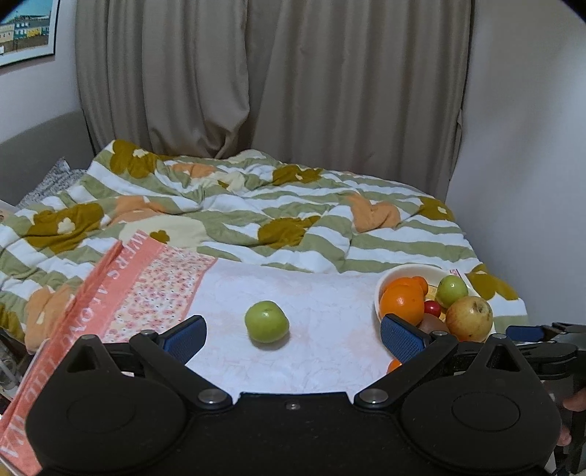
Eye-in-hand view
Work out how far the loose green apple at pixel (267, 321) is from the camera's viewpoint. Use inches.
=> Estimated at 12.1 inches.
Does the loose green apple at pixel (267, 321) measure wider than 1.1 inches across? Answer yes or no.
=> yes
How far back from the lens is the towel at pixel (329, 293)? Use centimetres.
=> About 40.9 centimetres from the camera.
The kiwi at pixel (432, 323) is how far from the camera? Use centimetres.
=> 31.0 centimetres.
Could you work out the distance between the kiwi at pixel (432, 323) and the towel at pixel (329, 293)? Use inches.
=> Somewhere around 6.3 inches.
